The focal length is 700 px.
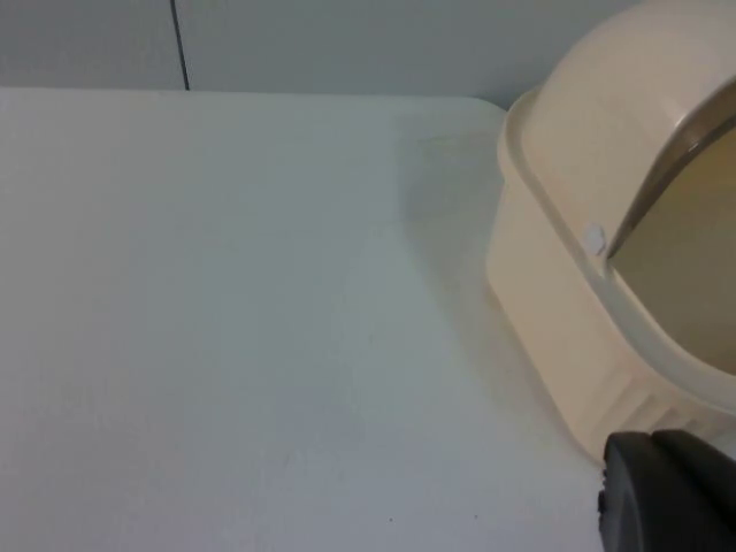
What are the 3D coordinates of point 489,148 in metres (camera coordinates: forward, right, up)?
(0.644, 0.106, 0.127)

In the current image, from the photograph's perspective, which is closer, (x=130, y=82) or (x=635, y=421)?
(x=635, y=421)

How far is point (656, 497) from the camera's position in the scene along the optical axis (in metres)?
0.09

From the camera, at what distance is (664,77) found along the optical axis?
352mm

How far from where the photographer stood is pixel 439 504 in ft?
1.47

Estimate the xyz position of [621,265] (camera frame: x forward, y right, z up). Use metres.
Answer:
(0.414, 0.145, 0.014)

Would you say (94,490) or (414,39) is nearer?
(94,490)

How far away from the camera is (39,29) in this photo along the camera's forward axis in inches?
23.29

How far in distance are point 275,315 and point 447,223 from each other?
167 mm

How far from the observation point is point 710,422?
36.4 centimetres

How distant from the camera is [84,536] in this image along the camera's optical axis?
1.375 ft

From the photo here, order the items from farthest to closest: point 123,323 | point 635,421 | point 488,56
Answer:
point 488,56, point 123,323, point 635,421

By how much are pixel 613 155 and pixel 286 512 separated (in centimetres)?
28.2

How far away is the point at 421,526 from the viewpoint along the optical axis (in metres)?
0.44

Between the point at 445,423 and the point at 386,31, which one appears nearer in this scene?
the point at 445,423

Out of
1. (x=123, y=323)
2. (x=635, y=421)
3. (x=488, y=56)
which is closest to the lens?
(x=635, y=421)

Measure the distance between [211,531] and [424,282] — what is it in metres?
0.24

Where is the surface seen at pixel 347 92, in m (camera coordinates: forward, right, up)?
(0.663, -0.023, 0.184)

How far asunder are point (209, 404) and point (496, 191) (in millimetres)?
303

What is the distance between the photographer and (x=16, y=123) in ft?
2.02

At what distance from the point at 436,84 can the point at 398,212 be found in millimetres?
149

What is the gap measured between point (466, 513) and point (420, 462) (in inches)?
1.67

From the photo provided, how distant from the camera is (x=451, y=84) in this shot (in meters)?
0.66
